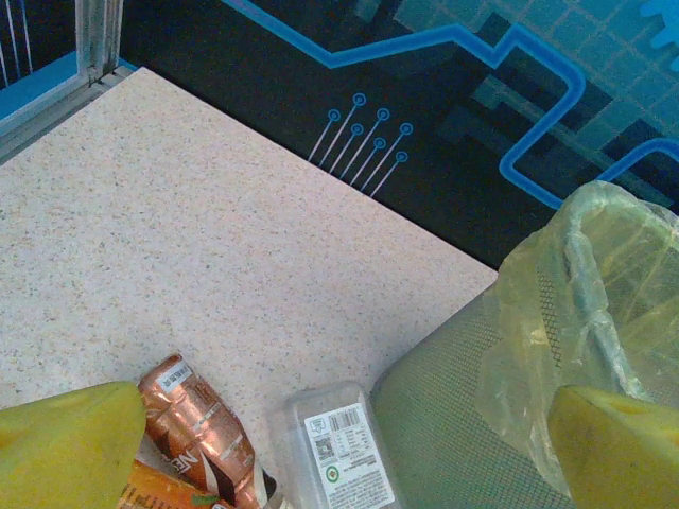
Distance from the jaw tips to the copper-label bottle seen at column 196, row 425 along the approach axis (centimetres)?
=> Around 14.4 cm forward.
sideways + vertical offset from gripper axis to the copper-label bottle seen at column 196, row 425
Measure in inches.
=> You'd move 4.3 in left and 7.1 in down.
